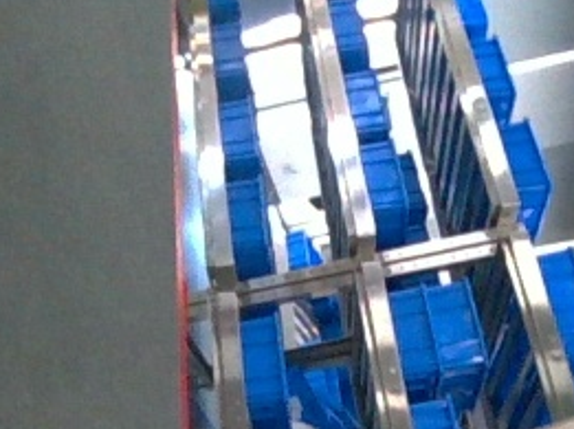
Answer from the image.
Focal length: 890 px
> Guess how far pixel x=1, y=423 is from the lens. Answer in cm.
43.6 cm
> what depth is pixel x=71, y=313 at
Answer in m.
0.570 m
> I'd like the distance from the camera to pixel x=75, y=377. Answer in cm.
55.5 cm
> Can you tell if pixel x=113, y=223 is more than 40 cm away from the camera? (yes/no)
yes
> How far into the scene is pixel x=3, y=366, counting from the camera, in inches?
17.7 in
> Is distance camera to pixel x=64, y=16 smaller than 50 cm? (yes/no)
no
